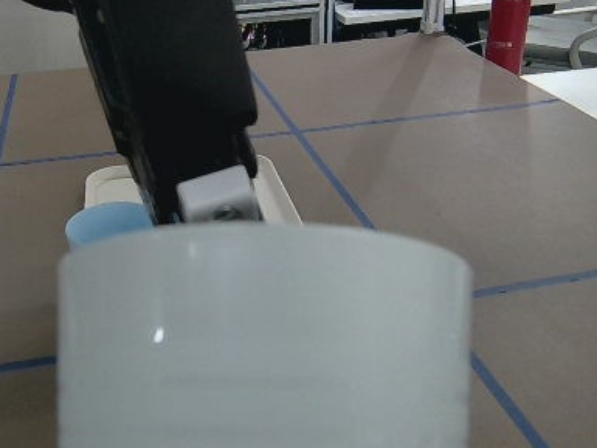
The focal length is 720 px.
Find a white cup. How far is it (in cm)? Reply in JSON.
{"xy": [262, 380], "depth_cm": 16.4}
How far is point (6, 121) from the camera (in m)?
1.057
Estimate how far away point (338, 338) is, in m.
0.167
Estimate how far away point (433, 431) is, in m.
0.178
